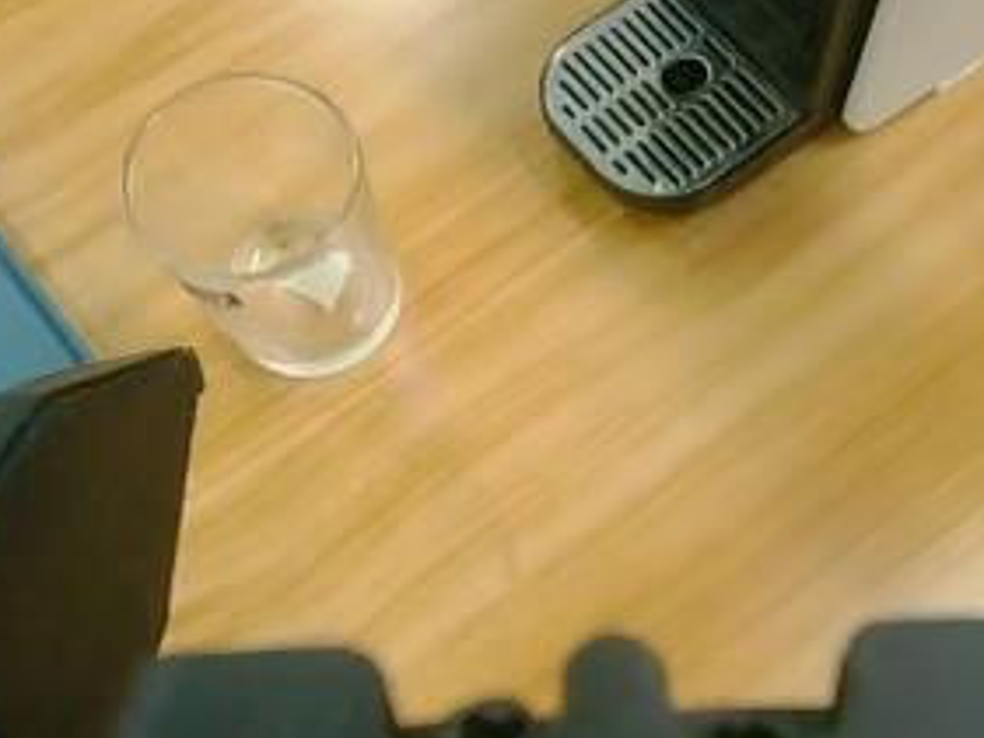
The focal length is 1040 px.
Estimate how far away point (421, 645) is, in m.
0.34
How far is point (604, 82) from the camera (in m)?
0.39
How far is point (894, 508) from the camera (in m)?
0.36
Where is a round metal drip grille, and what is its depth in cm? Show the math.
Location: (649, 96)
Edges: (585, 28), (734, 177)
Apparent size = √((734 − 585)² + (177 − 28)²) = 211 px
Real size ≈ 8.3 cm
Depth = focal length × real size ÷ apparent size = 1040 × 8.3 ÷ 211 = 40.9 cm
